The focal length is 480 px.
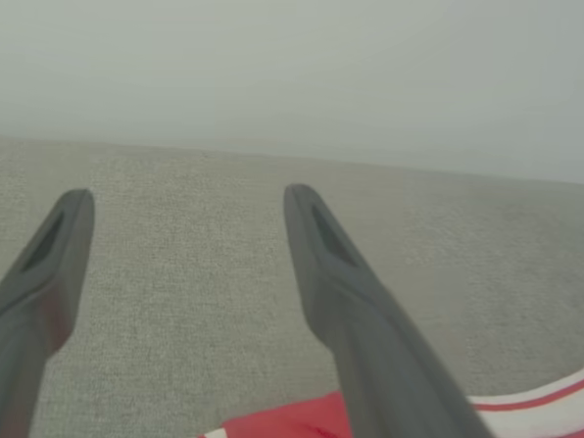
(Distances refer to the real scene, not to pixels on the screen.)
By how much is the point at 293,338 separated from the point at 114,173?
0.189m

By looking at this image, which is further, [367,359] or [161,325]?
[161,325]

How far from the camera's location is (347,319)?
7.7cm

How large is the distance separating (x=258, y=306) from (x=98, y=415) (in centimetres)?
10.5

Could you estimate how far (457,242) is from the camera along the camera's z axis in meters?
0.389

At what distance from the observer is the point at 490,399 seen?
0.900 ft

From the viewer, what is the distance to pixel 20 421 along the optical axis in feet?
0.216

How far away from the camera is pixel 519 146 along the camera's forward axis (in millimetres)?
728

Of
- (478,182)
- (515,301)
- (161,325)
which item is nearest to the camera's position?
(161,325)

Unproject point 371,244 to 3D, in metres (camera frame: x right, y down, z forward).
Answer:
(0.055, 0.017, 0.358)

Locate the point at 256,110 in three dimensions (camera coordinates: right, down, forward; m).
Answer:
(-0.044, -0.133, 0.580)

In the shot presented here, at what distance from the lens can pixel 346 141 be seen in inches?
25.29

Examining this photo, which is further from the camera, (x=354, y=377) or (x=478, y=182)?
(x=478, y=182)

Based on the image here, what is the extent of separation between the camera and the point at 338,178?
0.437 meters

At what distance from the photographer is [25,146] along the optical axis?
0.367 meters

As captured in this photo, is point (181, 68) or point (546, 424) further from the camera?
point (181, 68)

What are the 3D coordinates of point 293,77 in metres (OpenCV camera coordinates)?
(0.001, -0.168, 0.568)

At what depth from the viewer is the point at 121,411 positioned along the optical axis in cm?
21.0

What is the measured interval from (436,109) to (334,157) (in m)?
0.145

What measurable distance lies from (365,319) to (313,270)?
1.4cm

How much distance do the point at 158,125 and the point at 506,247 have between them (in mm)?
381

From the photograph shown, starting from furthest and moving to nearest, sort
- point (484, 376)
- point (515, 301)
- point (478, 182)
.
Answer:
1. point (478, 182)
2. point (515, 301)
3. point (484, 376)

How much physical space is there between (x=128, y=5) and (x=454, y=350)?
16.90 inches
